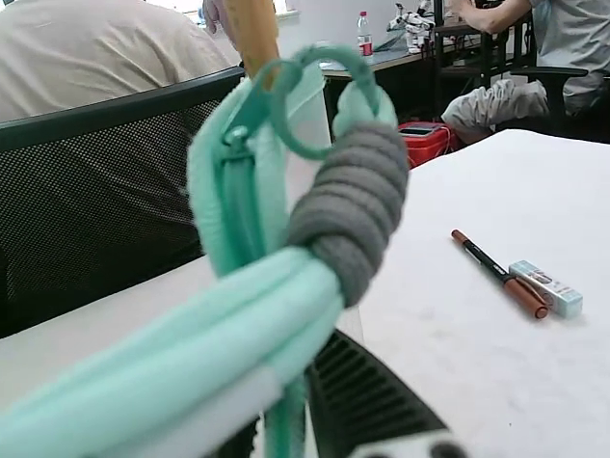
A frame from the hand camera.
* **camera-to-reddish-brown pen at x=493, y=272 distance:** 306 millimetres
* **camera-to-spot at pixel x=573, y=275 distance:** 296 millimetres
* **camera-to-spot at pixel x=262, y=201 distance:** 125 millimetres
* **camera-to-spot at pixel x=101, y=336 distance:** 367 millimetres
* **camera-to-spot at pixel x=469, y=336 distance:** 275 millimetres
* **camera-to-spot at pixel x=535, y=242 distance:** 332 millimetres
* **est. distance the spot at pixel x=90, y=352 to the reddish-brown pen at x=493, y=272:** 316 millimetres
